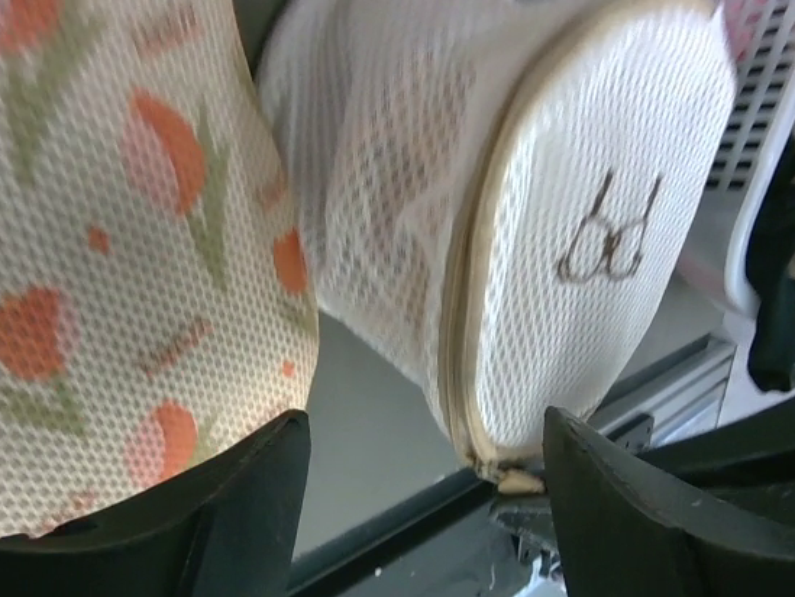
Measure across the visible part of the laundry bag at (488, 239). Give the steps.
Real size: about 13.1 cm
Opposite edges: (304, 239), (682, 239)
Size in the image = 682 - 304 = 378 px
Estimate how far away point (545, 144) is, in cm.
13.8
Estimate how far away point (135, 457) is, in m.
0.16
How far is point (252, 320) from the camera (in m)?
0.18
